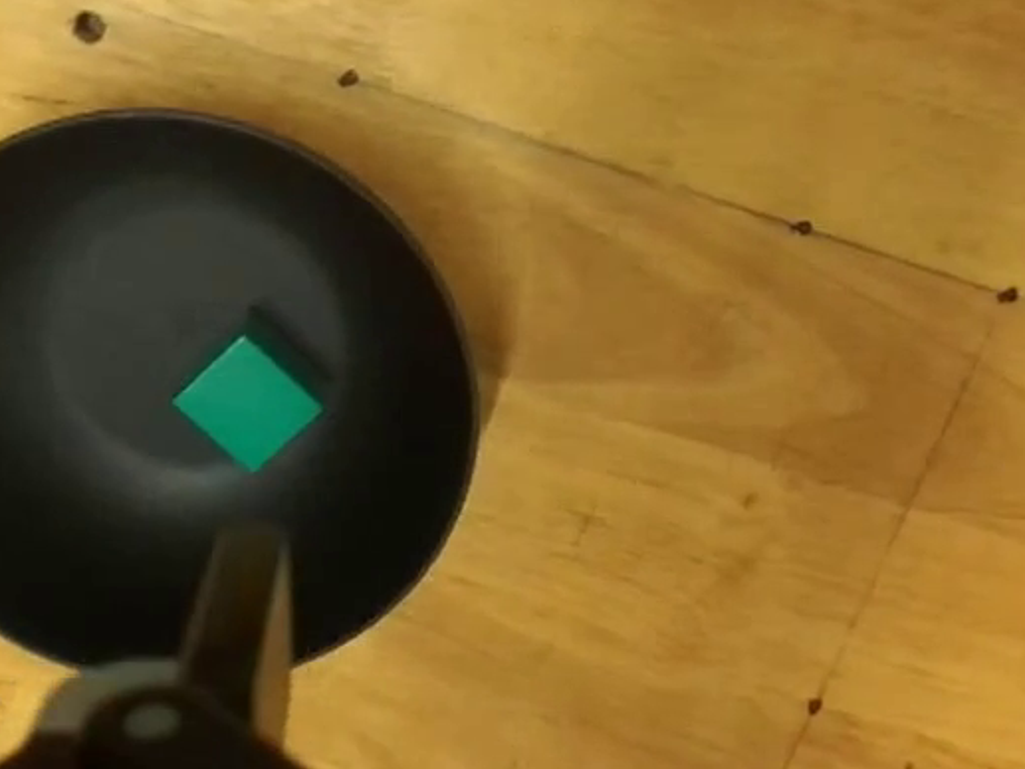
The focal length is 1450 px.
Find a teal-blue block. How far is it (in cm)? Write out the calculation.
Position in the image: (248, 403)
Opposite edges: (208, 365), (287, 443)
Span in the image = sqrt((287 - 208)^2 + (443 - 365)^2) = 111 px
Real span ≈ 3.3 cm
Depth = focal length * real span / span in the image = 1450 * 3.3 / 111 = 43.1 cm
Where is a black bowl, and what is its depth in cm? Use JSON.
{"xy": [141, 234], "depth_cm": 44.0}
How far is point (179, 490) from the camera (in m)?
0.465
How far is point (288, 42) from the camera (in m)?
0.428
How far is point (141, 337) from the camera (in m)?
0.451
